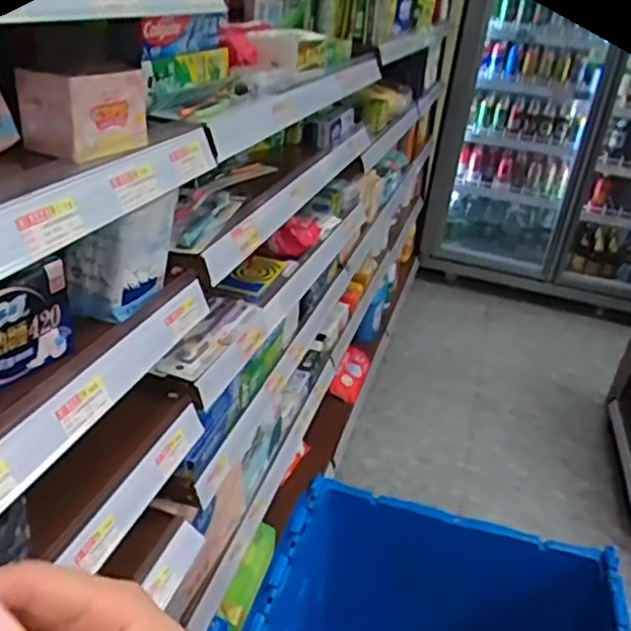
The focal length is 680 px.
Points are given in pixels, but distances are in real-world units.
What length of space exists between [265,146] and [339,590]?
0.784 metres

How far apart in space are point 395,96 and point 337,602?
5.030 feet

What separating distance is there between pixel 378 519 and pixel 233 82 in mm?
645

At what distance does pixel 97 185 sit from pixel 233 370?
54.2cm

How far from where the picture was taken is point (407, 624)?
1046 mm

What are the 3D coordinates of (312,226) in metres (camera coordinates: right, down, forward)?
(-0.005, -0.176, 1.340)

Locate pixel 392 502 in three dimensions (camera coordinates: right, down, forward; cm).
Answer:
(11.0, 26.9, 97.1)

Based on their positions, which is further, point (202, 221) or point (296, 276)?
point (296, 276)

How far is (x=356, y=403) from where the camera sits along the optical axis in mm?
2499

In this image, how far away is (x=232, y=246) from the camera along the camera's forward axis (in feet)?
2.862

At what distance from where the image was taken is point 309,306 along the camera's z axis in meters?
1.445

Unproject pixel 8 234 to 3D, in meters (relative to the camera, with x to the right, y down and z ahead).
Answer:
(-0.200, -0.053, 0.439)

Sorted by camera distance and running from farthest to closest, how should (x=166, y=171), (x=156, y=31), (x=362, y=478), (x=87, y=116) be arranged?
1. (x=362, y=478)
2. (x=156, y=31)
3. (x=166, y=171)
4. (x=87, y=116)

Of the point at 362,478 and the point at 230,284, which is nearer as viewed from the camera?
the point at 230,284

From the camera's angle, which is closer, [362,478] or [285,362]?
[285,362]

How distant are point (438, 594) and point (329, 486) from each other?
0.252 meters

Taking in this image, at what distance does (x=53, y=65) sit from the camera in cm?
78.9

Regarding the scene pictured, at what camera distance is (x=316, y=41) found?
107.5 centimetres

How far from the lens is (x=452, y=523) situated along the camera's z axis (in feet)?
3.125

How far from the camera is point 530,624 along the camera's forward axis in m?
0.965

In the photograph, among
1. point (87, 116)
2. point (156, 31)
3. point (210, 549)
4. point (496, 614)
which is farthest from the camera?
point (210, 549)

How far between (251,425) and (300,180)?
472 millimetres

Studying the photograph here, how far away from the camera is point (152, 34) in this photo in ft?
2.348
